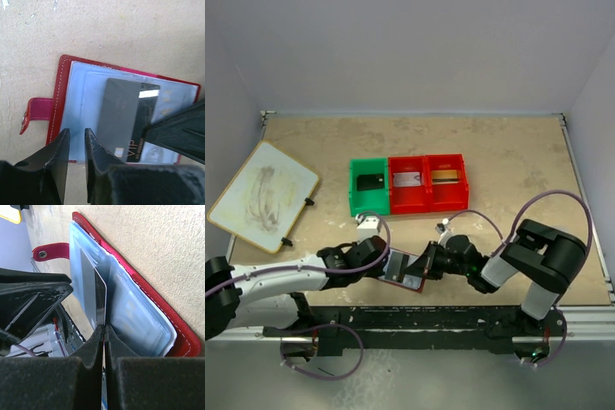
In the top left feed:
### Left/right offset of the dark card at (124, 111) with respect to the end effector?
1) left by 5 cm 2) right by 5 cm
2

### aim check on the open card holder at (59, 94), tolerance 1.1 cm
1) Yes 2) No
2

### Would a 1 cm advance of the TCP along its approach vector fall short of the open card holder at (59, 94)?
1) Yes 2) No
1

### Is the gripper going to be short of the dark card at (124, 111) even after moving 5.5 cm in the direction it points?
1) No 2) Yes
1

